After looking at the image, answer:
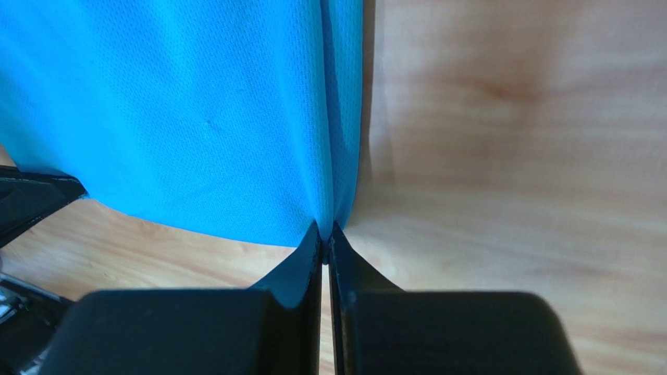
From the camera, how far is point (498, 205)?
0.379 ft

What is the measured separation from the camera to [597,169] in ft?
0.32

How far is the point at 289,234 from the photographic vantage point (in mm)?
158

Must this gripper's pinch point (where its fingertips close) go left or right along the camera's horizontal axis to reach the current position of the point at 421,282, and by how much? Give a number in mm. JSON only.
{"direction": "right", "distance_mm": 41}

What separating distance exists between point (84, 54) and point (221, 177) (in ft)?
0.26

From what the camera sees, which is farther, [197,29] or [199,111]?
[199,111]

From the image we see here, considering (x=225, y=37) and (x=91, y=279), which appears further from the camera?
(x=91, y=279)

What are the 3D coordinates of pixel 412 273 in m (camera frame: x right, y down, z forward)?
(0.037, 0.038, 0.148)

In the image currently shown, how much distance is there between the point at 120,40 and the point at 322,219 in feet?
0.35

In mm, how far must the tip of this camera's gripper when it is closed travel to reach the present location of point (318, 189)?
28

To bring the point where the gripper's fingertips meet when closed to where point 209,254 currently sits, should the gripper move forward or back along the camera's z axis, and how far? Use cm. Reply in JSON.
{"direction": "forward", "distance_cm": 6.1}

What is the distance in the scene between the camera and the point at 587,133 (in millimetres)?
93

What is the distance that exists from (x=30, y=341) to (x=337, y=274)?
50.7cm

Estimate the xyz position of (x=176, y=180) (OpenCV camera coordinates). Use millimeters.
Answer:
(-77, -3, 168)

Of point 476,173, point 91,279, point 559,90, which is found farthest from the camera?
point 91,279

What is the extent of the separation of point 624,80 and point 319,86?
0.269 feet

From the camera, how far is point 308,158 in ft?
0.40

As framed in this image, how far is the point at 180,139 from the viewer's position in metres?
0.15

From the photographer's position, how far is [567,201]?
0.345 ft

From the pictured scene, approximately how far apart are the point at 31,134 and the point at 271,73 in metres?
0.18

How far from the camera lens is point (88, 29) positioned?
13.3cm

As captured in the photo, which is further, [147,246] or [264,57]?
[147,246]

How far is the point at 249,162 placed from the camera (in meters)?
0.14

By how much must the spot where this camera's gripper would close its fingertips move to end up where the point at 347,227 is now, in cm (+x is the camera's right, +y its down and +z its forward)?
(0.9, 0.1, 0.0)

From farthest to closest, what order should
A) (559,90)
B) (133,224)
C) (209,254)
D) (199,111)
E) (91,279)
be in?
(91,279), (133,224), (209,254), (199,111), (559,90)

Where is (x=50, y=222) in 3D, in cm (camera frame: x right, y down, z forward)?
(-24.7, 3.2, 29.4)

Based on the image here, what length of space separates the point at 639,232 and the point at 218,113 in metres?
0.15
